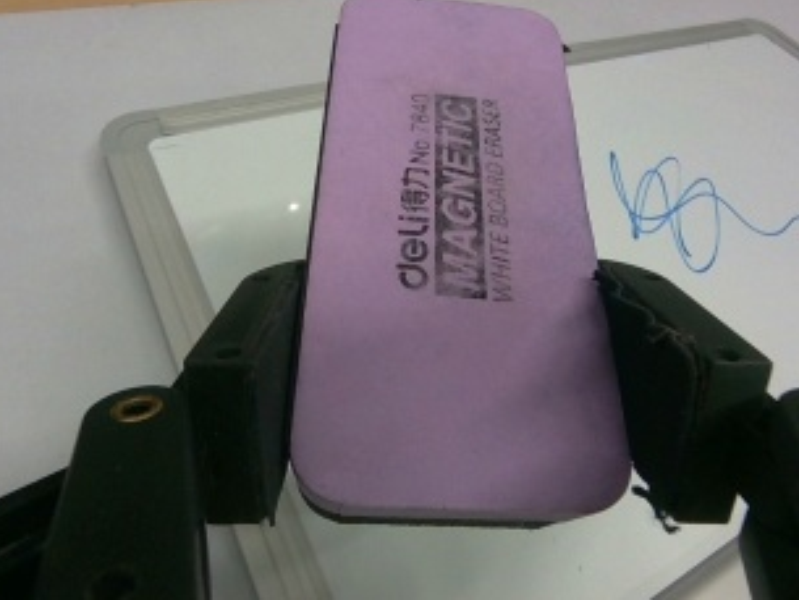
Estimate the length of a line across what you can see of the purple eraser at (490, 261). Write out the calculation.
True size: about 4.5 cm
Opposite edges: (311, 253), (594, 267)
Size in the image = sqrt((594 - 311)^2 + (267 - 253)^2) = 283 px
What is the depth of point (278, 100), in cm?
27.0
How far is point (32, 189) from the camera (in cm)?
22.1
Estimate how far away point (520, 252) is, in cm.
9.0
